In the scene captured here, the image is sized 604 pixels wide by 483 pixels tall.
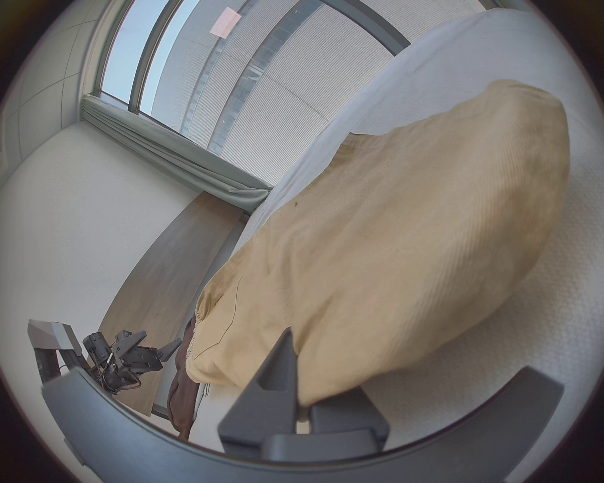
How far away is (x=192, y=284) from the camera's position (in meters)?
0.818

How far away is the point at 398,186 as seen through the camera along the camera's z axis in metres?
0.089

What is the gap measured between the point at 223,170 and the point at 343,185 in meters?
1.182

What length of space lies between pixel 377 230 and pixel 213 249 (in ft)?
3.662

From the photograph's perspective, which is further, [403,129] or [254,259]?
[254,259]

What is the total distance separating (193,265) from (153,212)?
1.699ft

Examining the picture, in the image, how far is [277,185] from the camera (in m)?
1.029

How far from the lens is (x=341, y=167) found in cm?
18.8

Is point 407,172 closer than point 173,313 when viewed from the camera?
Yes

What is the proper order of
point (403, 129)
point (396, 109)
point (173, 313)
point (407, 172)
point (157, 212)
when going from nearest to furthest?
1. point (407, 172)
2. point (403, 129)
3. point (396, 109)
4. point (173, 313)
5. point (157, 212)

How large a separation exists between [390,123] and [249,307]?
265 mm

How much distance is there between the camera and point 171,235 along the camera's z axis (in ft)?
2.899

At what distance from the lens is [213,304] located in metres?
0.284

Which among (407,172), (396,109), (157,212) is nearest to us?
(407,172)

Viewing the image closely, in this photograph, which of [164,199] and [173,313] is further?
[164,199]

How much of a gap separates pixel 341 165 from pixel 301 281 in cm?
15.4

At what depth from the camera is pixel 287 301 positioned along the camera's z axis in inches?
4.43

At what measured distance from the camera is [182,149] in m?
0.924

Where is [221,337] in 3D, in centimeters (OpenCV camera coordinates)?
(-8.3, 10.0, 14.6)

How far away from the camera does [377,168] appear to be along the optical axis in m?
0.121

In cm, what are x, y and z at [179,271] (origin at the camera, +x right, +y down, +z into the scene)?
(-70.5, 17.2, 81.1)

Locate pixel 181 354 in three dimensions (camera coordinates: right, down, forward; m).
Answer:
(-0.328, 0.310, 0.331)

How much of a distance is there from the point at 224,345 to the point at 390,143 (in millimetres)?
239
